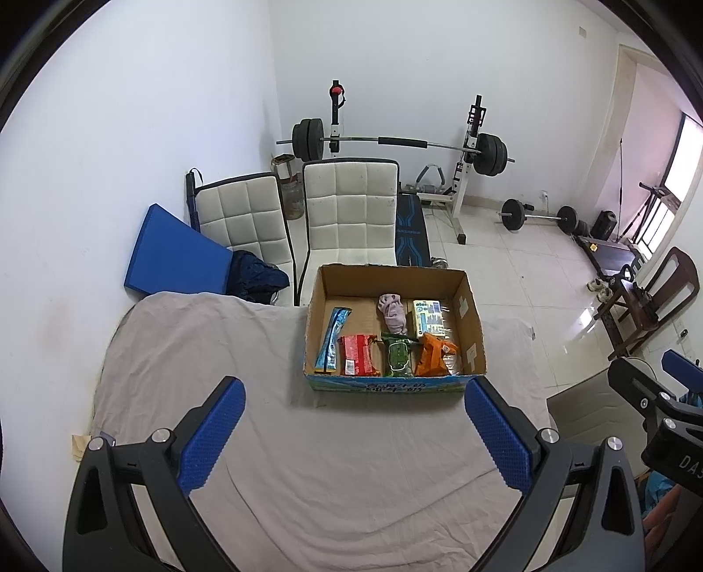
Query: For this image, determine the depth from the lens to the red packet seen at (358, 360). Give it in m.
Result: approximately 0.531 m
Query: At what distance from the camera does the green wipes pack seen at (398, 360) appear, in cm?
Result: approximately 51.5 cm
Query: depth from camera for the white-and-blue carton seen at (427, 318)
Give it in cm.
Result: approximately 55.8 cm
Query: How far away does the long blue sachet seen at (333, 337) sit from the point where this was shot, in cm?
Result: approximately 56.7 cm
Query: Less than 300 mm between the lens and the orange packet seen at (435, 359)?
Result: no
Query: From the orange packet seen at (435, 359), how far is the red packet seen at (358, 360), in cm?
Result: approximately 15.4 cm
